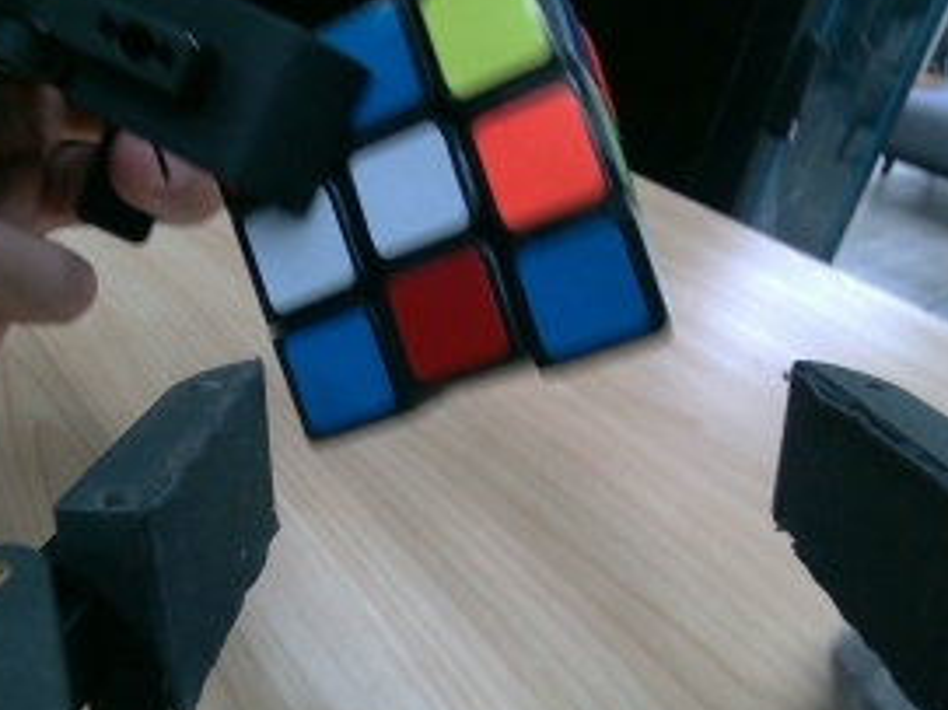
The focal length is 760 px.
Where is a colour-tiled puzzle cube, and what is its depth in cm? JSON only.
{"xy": [456, 267], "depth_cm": 11.5}
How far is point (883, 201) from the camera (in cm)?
304.0
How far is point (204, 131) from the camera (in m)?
0.10
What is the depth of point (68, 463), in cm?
24.7
